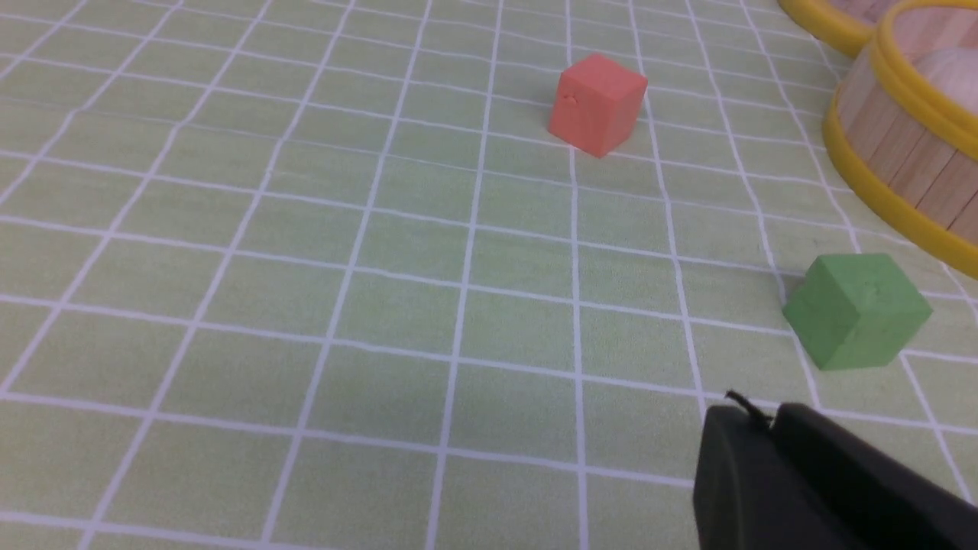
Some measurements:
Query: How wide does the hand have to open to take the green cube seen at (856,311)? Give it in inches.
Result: About 1.9 in.
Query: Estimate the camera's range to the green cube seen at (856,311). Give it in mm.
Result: Depth: 267 mm.
